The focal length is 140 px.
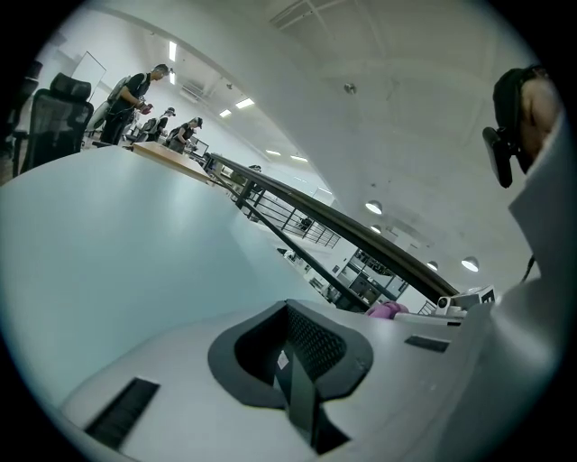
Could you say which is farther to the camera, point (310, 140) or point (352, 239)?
point (310, 140)

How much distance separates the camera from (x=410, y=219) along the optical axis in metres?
4.06

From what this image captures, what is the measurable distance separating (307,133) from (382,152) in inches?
75.64

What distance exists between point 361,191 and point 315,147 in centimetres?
257.4

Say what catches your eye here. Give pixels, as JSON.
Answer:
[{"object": "table", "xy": [109, 235]}]

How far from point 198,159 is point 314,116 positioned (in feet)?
11.60

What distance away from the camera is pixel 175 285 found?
0.476 ft

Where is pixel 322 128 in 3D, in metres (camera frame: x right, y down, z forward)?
(0.787, -2.407, 2.718)

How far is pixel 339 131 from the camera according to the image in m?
2.87

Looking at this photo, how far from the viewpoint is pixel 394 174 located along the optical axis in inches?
120.32

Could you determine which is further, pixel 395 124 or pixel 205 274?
pixel 395 124

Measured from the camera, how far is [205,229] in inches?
12.90

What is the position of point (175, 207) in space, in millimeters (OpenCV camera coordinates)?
(-321, -67, 317)

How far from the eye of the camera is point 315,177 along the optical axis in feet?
19.41

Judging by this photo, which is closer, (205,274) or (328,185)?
(205,274)

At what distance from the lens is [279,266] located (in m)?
0.40

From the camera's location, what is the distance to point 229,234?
0.40m

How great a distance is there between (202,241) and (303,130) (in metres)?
3.29
